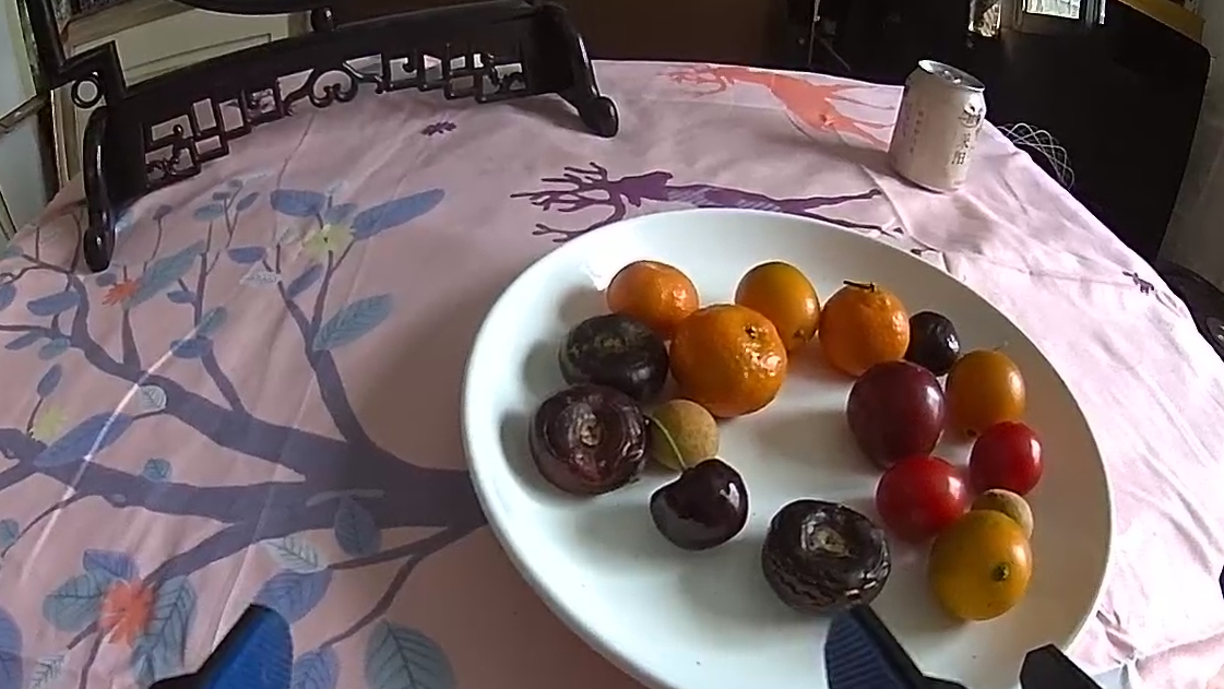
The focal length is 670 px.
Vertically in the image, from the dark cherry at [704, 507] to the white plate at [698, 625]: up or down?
down
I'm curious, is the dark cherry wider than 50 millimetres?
no
